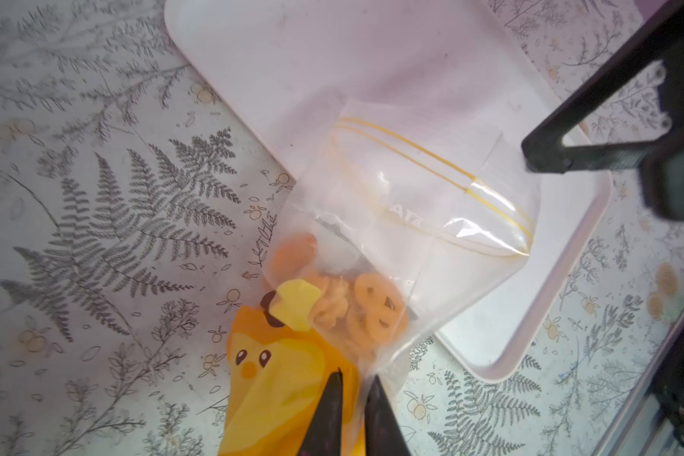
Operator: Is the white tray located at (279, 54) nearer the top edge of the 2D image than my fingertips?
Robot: yes
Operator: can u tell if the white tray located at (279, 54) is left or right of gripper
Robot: left
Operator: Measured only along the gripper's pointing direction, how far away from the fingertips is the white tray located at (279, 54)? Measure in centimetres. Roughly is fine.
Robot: 18 cm
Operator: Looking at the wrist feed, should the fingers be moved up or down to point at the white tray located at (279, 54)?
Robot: up
